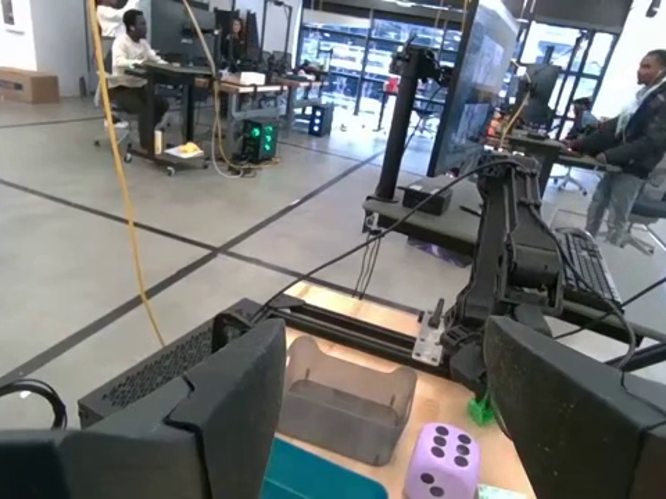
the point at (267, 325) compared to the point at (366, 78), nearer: point at (267, 325)
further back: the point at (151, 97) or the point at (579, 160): point at (151, 97)
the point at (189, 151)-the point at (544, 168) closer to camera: point at (544, 168)
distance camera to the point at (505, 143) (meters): 3.32
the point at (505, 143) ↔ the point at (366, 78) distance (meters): 2.66
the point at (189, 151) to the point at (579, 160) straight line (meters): 3.42
